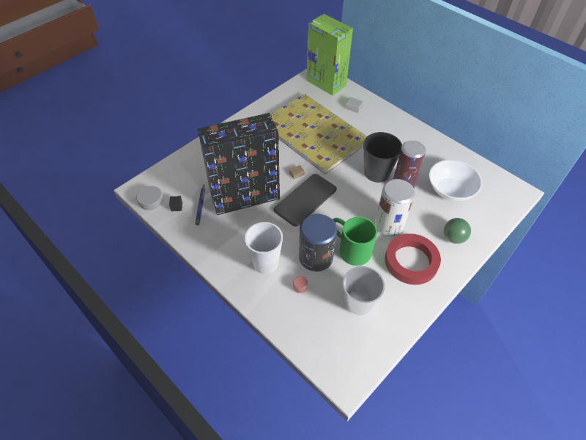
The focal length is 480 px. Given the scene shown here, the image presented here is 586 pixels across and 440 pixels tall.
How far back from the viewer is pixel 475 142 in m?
1.34

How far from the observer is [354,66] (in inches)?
59.22

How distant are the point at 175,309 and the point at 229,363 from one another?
0.967 ft

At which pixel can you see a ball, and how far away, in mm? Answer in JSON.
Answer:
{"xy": [457, 230], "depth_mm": 1012}

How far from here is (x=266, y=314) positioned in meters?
0.95

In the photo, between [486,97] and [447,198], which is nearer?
[447,198]

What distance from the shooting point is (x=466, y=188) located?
114.0 centimetres

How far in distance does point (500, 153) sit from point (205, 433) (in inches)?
42.58

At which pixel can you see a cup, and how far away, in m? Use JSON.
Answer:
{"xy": [362, 289], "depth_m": 0.973}

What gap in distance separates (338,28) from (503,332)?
119.7 centimetres

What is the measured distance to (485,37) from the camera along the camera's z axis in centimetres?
114.0

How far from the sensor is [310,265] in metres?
0.99

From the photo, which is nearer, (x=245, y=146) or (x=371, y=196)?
(x=245, y=146)

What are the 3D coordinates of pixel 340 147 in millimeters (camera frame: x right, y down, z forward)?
(119, -182, 1209)

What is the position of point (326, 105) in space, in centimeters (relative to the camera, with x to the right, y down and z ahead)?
(9.2, -31.5, 132.5)

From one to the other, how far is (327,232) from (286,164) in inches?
12.38

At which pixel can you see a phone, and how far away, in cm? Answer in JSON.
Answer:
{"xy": [305, 199], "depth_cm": 111.4}

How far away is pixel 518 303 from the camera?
178.3 centimetres

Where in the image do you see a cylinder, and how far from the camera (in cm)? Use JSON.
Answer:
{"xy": [300, 284], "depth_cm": 96.6}

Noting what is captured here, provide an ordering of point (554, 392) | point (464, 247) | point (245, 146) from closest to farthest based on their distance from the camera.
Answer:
point (245, 146), point (464, 247), point (554, 392)

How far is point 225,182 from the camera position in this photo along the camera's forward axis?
101.7cm
